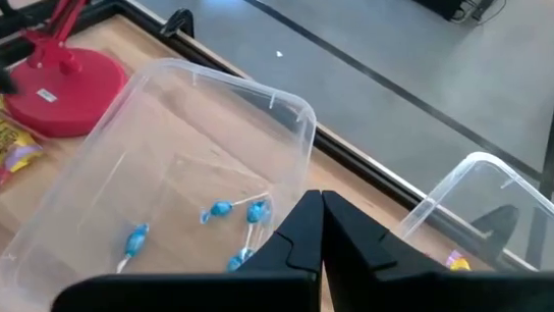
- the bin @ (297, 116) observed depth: 1.2 feet
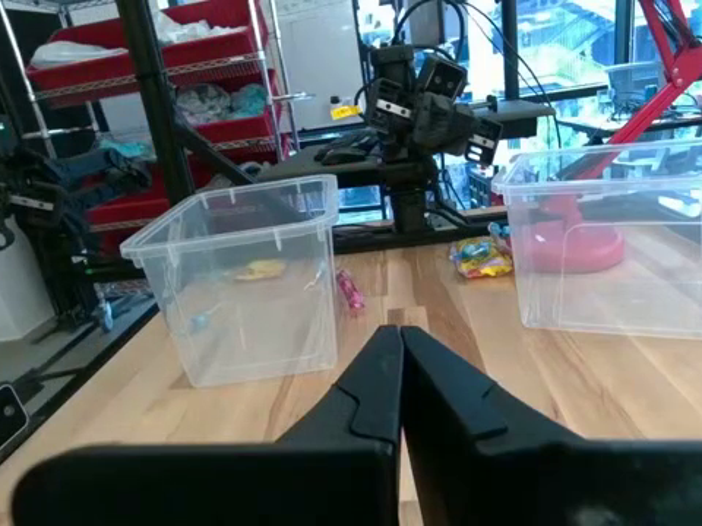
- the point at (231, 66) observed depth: 7.5 feet
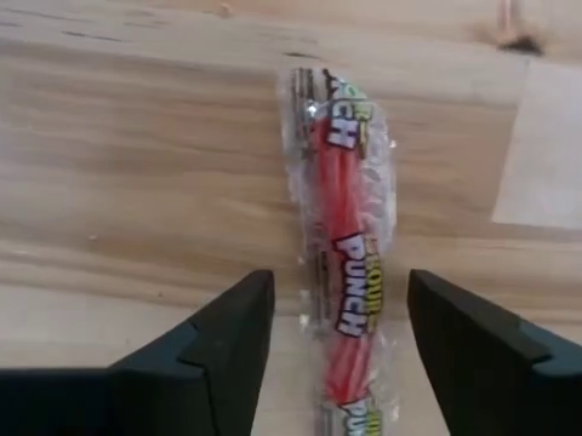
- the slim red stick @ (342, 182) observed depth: 0.3 feet
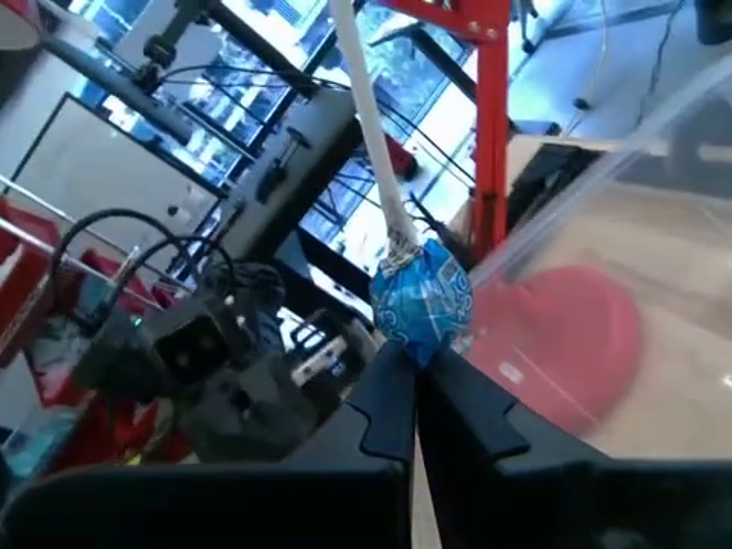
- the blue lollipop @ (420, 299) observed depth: 0.3 feet
